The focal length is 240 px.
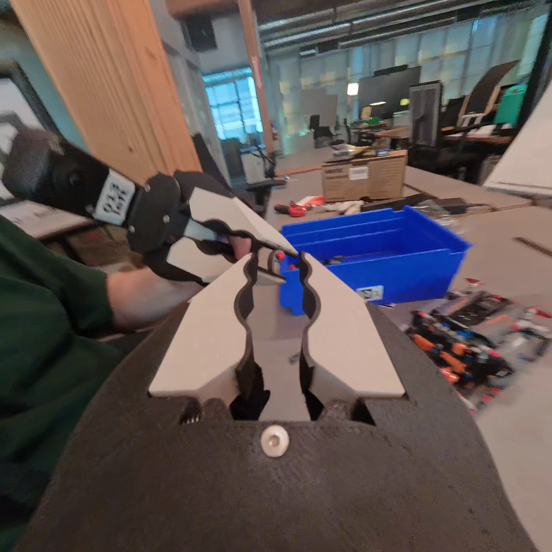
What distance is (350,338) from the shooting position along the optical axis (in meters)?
0.08

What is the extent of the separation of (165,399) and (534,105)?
46.54 inches

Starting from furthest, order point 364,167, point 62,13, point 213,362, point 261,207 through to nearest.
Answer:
point 261,207 → point 364,167 → point 62,13 → point 213,362

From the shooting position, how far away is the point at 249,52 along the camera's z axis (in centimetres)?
400.4

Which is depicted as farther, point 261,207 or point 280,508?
point 261,207

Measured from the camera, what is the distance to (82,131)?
1.623 ft

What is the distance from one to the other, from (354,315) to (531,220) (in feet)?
2.55

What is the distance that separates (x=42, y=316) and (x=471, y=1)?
7.72 m

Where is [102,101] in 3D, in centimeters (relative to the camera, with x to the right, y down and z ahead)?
(-33.6, -33.9, 46.5)

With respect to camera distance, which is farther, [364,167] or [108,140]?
[364,167]

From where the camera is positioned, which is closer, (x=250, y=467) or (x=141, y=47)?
(x=250, y=467)

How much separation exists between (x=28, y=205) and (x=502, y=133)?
3.03 meters

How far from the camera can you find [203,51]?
4879 millimetres

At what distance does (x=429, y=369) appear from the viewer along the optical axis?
6.8cm

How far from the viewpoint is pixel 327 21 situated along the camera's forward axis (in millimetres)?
4679

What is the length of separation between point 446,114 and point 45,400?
190.40 inches

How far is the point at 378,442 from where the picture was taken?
4.9 centimetres

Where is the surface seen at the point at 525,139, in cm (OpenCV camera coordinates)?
(32.1, -17.5, 30.3)

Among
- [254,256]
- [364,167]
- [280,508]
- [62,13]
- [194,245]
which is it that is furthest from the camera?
[364,167]

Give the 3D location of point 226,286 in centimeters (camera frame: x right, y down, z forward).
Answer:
(-2.1, 0.5, 10.2)

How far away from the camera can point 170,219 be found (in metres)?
0.20

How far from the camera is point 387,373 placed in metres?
0.07

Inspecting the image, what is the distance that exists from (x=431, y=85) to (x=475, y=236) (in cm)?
121.8
